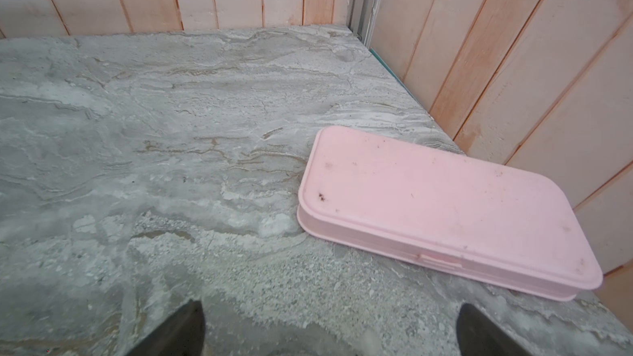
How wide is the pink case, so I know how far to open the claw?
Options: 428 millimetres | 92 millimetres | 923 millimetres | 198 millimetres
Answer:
92 millimetres
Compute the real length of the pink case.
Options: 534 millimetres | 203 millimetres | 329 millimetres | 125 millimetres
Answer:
203 millimetres
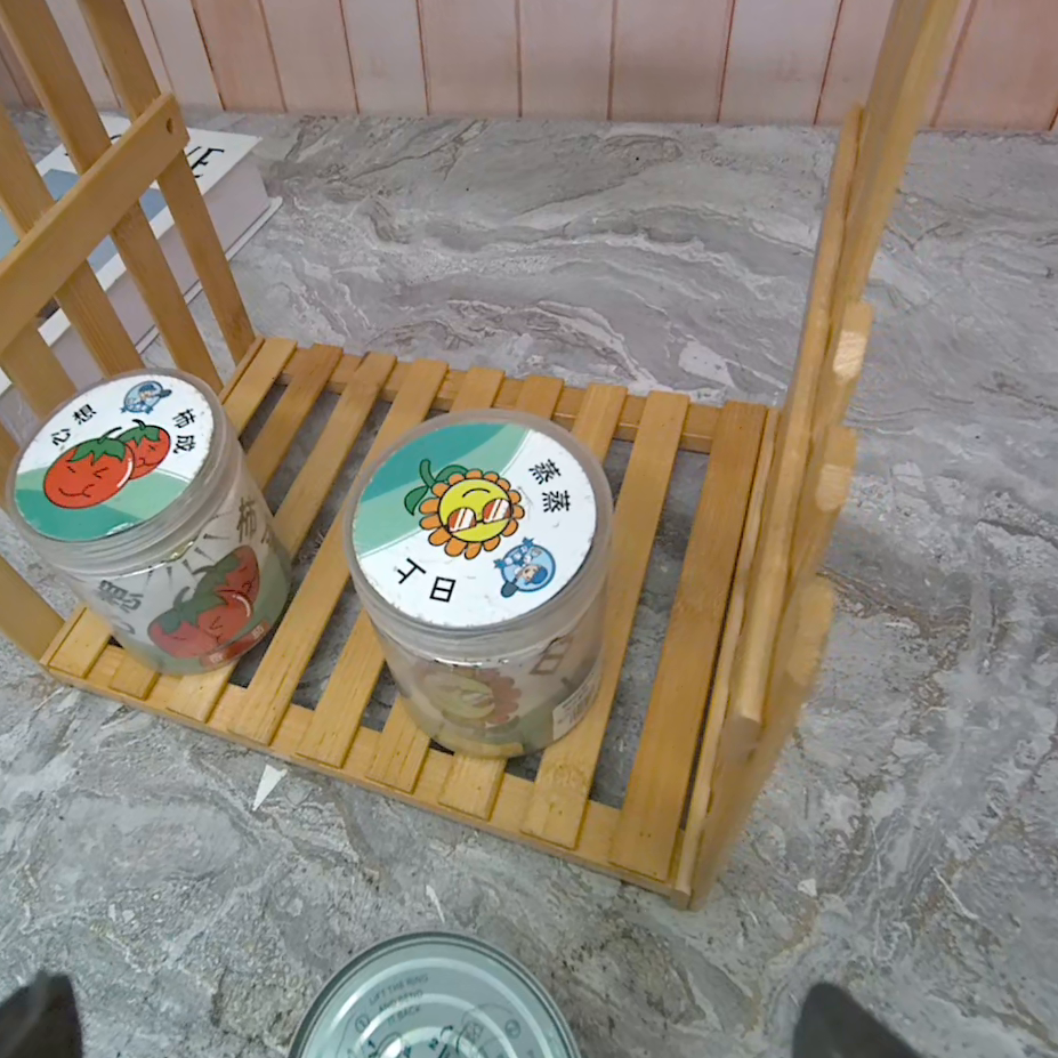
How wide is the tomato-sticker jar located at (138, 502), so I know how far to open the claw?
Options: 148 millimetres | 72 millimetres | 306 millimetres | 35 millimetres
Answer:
72 millimetres
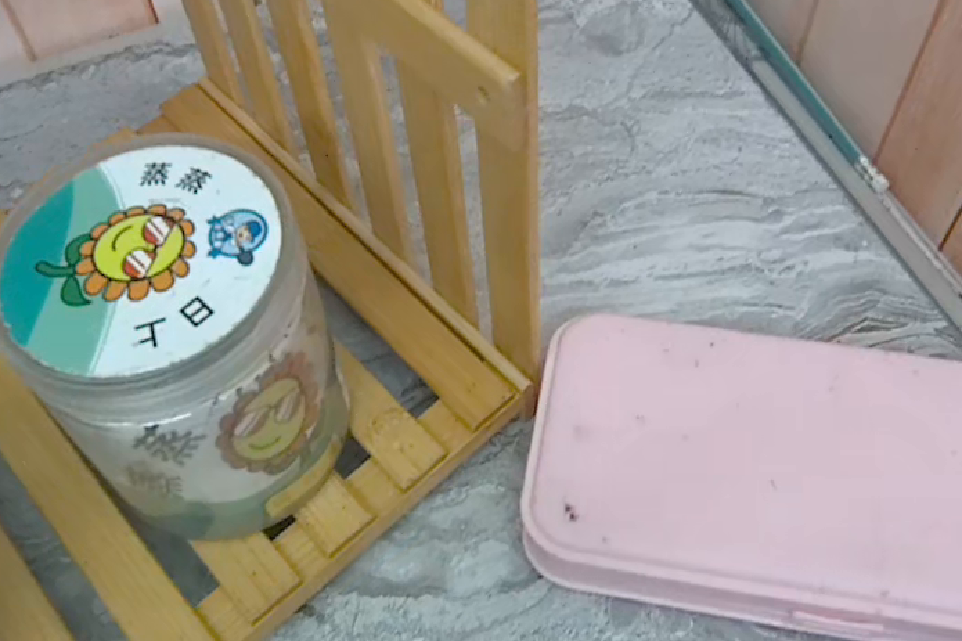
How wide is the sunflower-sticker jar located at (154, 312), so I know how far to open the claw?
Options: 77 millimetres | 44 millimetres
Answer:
77 millimetres
